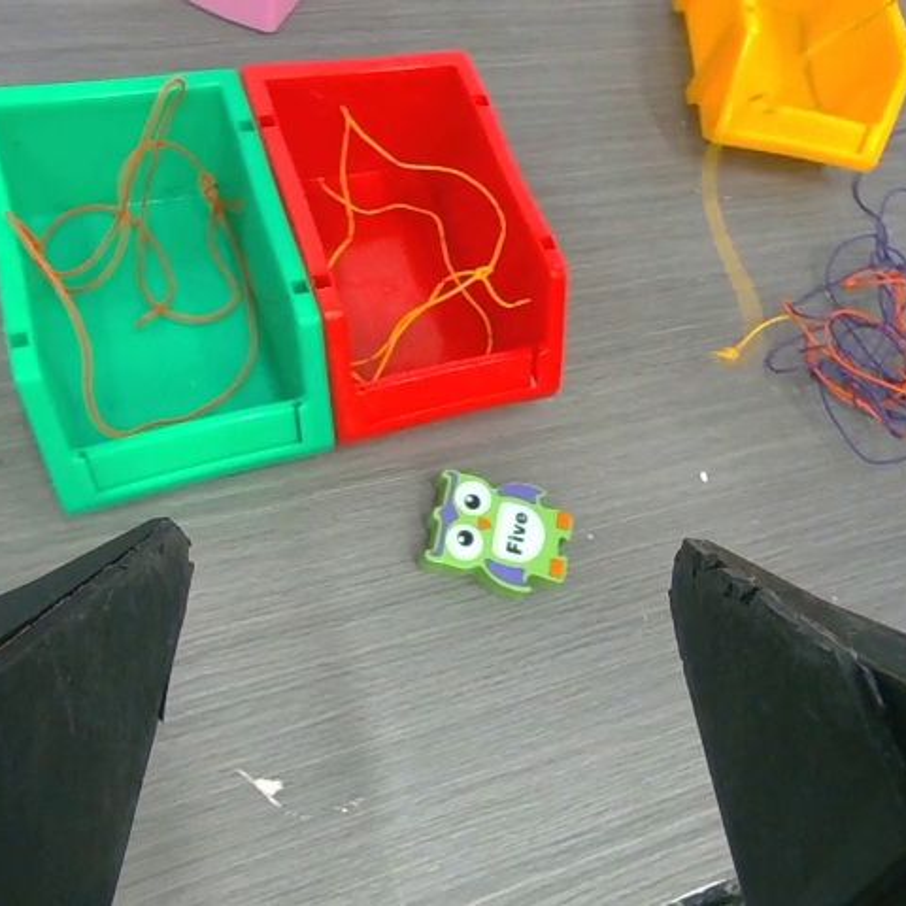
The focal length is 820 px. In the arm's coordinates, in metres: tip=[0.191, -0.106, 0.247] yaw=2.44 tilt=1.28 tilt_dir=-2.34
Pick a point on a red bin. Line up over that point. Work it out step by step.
Red bin: at (370, 121)
Spot straight below the gripper: (315, 702)
Error right in the picture ≈ 0.007 m
Error up in the picture ≈ 0.289 m
Picture right, in the arm's axes = (cos(yaw), sin(yaw)) = (cos(2.44), sin(2.44)) = (-0.764, 0.645)
Picture up, in the arm's axes = (-sin(yaw), cos(yaw)) = (-0.645, -0.764)
Move = error right × picture right + error up × picture up = 0.007 × (-0.764, 0.645) + 0.289 × (-0.645, -0.764) = (-0.192, -0.216) m
New position = tip + move = (0.191, -0.106) + (-0.192, -0.216) = (-0.001, -0.322) m
Distance to move = √((-0.192)² + (-0.216)²) = 0.289 m
Lined up before the move (within 0.02 m)? 0.289 ≥ 0.02, so no
